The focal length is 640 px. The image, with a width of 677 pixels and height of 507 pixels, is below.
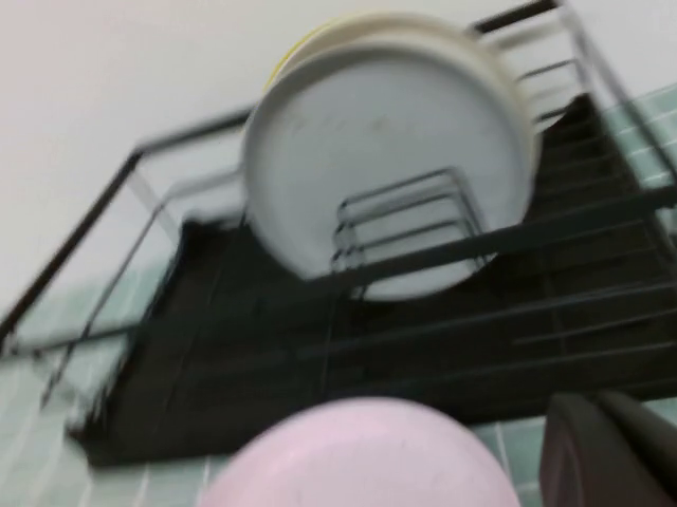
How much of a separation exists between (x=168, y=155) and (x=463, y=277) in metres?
0.328

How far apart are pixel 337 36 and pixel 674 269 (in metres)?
0.256

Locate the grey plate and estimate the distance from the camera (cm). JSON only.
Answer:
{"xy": [370, 136], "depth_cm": 44.3}

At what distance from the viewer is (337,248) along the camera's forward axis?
1.603 ft

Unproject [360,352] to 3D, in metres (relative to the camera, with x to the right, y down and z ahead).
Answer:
(0.021, 0.065, 0.452)

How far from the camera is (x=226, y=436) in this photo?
437mm

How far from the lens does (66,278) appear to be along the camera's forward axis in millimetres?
735

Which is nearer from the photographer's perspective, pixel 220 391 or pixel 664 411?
pixel 664 411

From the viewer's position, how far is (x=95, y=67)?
0.568 meters

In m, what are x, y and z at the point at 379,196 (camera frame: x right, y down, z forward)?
(0.036, -0.046, 0.463)

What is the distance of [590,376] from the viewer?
14.22 inches

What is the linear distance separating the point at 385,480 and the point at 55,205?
48.3 cm

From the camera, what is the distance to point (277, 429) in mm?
393

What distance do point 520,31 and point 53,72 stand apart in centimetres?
40.7

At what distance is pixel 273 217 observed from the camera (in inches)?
19.00

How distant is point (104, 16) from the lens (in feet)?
1.768

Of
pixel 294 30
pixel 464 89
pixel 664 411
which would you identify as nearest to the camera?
pixel 664 411

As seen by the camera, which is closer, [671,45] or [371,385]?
[371,385]

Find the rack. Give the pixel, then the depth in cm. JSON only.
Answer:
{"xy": [213, 348], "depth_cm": 52.2}
